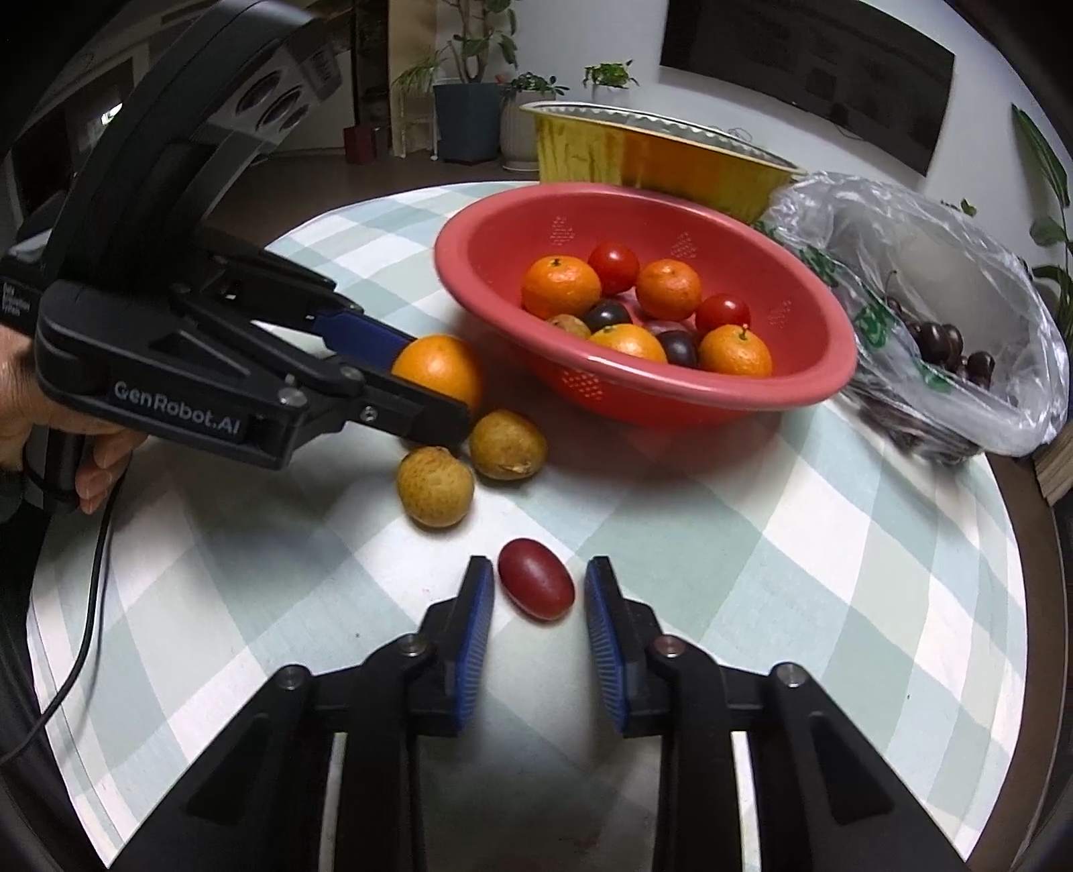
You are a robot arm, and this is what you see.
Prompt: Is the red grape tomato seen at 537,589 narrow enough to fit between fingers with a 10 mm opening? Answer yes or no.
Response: no

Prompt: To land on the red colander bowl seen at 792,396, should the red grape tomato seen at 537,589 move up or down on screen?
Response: up

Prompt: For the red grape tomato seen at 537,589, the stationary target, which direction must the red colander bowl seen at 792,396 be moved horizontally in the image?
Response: left

